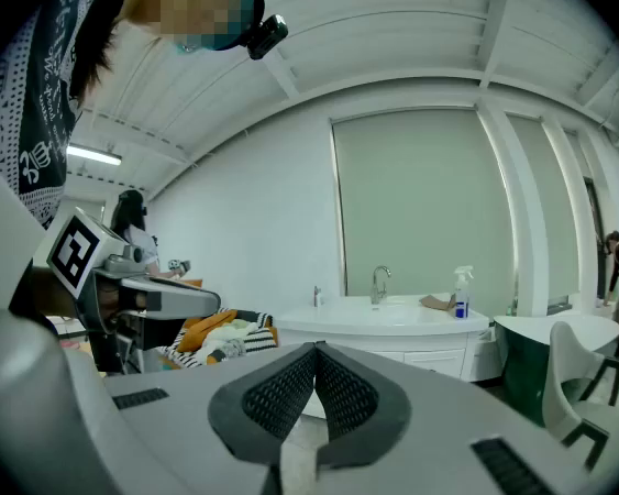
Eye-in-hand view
Depth ordering question: the sink cabinet near (406, 327) in front of the surface at (416, 155) relative to the camera? Yes
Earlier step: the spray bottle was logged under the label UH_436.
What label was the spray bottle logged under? UH_436
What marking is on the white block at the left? A black and white square marker
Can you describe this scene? A wide-angle view looks past dark gripper jaws into a bright room with white walls and a white ceiling. A white sink unit with a faucet and a spray bottle stands by a covered window, with a pile of fabrics to its left and a white chair to the right. A person holding a gripper device is close by on the left, and other people are further back.
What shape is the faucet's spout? Curved, like a hook
